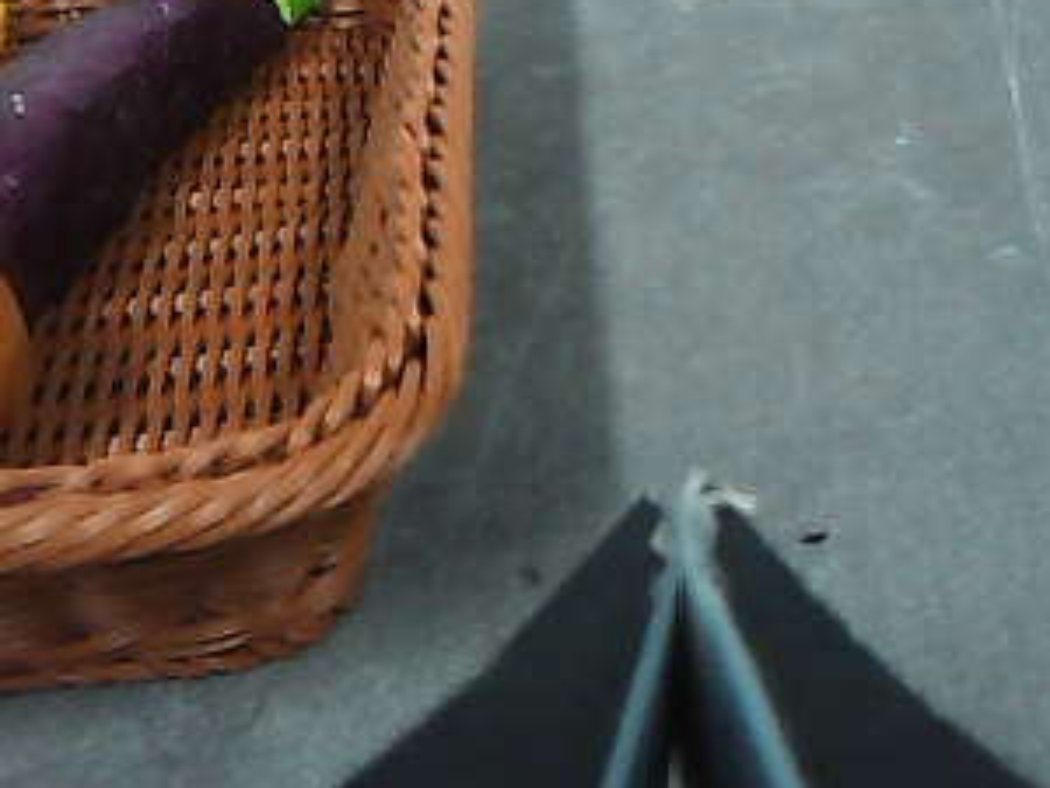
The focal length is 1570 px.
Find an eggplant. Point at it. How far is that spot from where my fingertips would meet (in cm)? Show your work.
Where the fingertips would meet: at (698, 531), depth ~ 13.4 cm
Eggplant: at (47, 152), depth ~ 32.5 cm
Ahead = object depth - fingertip depth = 32.5 - 13.4 = 19.1 cm
Right of the fingertips ~ -13.4 cm
Down from the fingertips ~ -4.1 cm
Straight-line distance = sqrt(ahead**2 + right**2 + down**2) = sqrt(19.1**2 + (-13.4)**2 + (-4.1)**2) = 23.7 cm
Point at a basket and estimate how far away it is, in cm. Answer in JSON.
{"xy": [257, 351], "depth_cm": 32.9}
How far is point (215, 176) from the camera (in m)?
0.386
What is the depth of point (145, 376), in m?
0.324
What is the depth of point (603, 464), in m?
0.312
